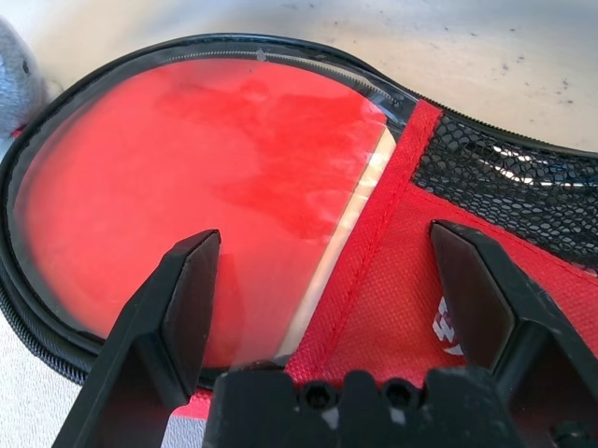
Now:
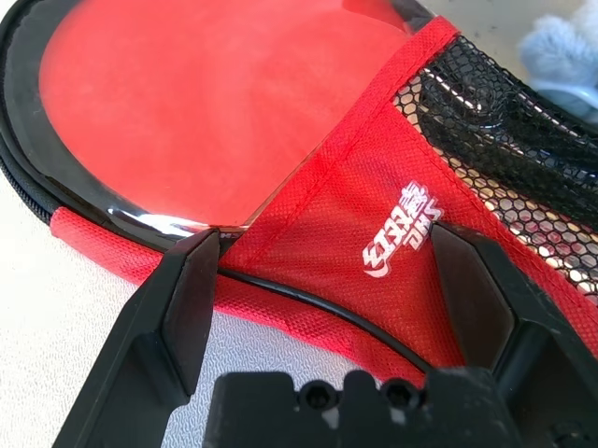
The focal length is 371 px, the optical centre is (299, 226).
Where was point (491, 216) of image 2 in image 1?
hidden
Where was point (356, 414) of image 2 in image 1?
on the gripper
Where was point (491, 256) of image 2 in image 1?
on the gripper
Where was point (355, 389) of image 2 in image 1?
on the gripper
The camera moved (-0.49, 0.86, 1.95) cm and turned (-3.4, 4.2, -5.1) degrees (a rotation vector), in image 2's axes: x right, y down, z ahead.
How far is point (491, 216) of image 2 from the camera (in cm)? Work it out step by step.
Same point in image 1: hidden, so can't triangulate
Depth ≈ 12.1 cm
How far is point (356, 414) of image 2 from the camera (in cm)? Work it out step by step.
Same point in image 1: it moves with the camera, so can't triangulate
Depth ≈ 5.6 cm
